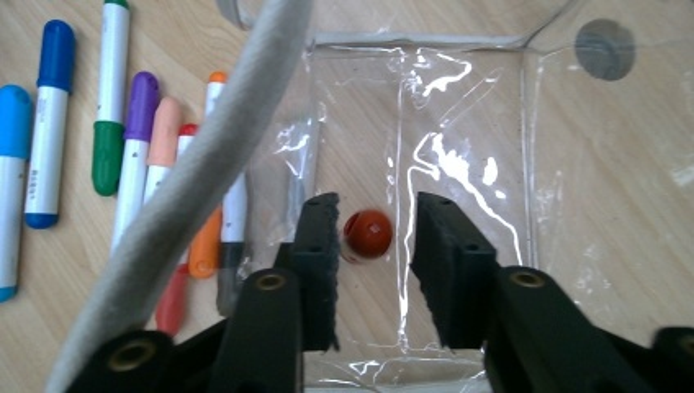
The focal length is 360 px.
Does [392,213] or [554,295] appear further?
[392,213]

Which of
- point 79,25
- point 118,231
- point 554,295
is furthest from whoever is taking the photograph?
point 79,25

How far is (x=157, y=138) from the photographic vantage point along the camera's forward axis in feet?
0.75

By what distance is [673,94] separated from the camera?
27.1 centimetres

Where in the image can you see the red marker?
(367, 231)

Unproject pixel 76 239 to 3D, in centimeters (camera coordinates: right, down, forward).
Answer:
(-17.6, 2.8, 23.0)

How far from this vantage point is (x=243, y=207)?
22.8 centimetres

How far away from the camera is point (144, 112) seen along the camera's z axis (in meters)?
0.23

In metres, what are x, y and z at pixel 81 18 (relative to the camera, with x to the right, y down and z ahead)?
(-0.185, -0.124, 0.246)

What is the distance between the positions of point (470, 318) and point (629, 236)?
0.832 feet

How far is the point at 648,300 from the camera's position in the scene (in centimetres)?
25.2

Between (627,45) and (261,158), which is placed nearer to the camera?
(261,158)

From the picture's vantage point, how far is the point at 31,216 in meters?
0.22

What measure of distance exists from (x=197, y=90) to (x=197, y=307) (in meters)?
0.15

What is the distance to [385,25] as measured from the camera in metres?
0.26

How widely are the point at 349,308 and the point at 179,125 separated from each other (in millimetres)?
168

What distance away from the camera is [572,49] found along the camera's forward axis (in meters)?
0.27

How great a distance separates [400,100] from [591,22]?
0.17 metres
